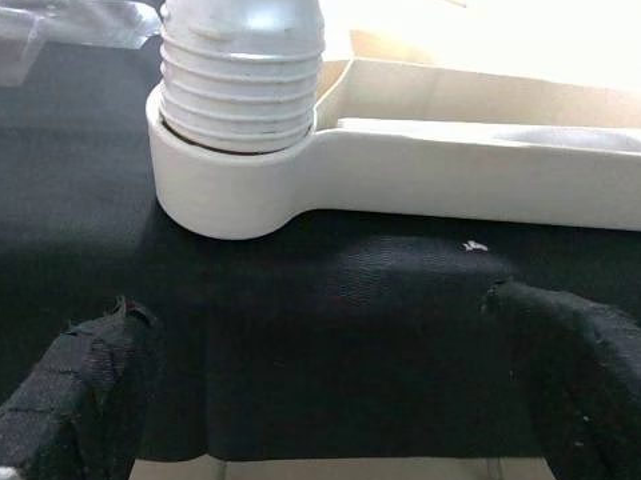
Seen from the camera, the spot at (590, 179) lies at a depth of 21.8 cm.
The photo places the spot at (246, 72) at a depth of 15.7 cm.
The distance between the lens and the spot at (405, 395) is 23.6 cm.
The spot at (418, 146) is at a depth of 20.1 cm.
